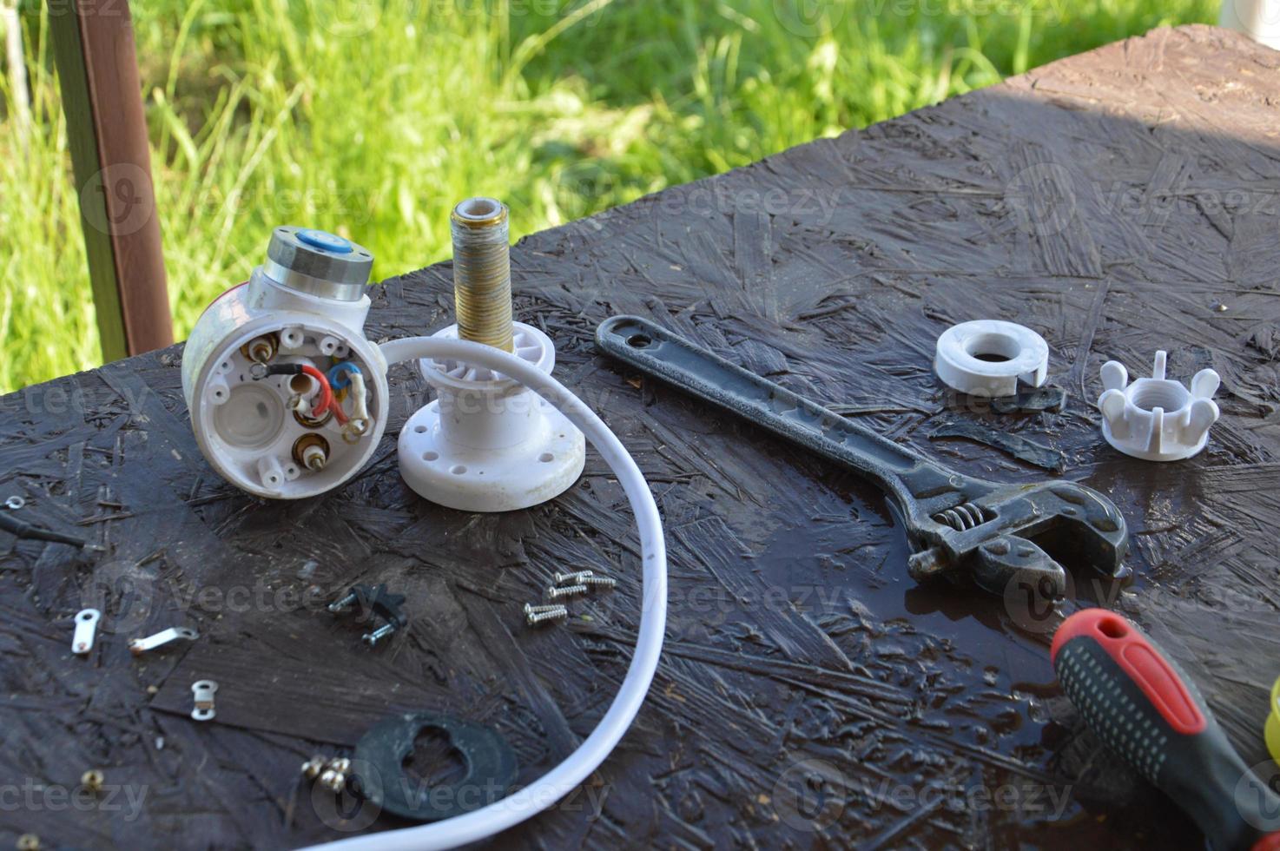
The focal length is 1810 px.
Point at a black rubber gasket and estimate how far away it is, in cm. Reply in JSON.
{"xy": [420, 794], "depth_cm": 54.0}
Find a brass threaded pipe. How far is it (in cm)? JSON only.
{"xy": [481, 272], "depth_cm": 62.7}
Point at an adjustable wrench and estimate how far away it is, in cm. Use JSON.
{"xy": [902, 474], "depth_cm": 64.2}
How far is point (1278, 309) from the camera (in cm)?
75.9
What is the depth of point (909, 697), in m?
0.571
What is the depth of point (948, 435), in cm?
68.3
